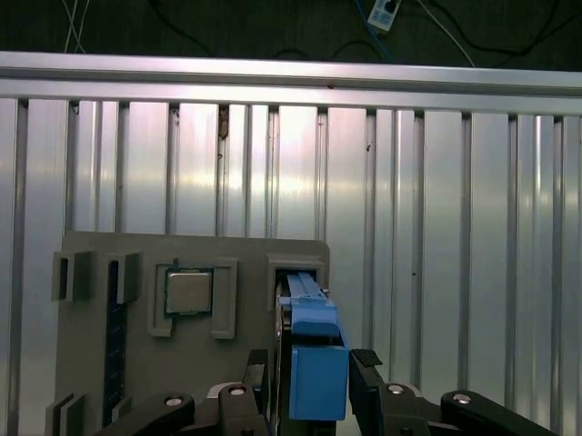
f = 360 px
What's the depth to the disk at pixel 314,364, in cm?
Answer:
It's 12.8 cm away.
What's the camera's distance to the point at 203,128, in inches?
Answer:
Looks like 11.4 in.
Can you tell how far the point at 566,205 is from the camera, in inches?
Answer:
It's 11.8 in away.
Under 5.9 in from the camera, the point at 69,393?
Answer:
No
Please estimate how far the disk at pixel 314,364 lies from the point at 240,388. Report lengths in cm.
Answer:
Roughly 2.9 cm.
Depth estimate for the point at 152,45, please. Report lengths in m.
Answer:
Around 1.132 m.
